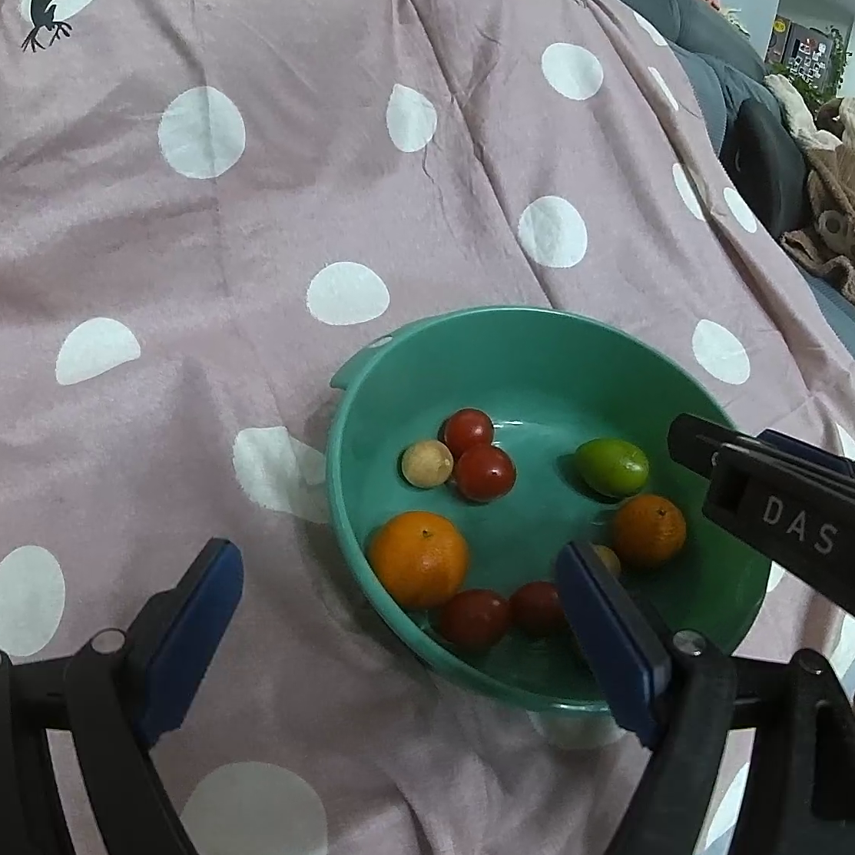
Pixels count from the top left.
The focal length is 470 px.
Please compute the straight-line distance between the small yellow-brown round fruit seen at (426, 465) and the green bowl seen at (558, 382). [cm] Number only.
9.7

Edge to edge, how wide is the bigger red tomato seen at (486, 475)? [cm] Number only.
3.2

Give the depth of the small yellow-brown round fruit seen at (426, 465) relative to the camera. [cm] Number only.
24.3

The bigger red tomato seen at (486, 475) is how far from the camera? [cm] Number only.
24.2

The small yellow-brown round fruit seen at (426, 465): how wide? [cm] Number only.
2.7

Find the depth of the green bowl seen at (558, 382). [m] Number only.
0.271

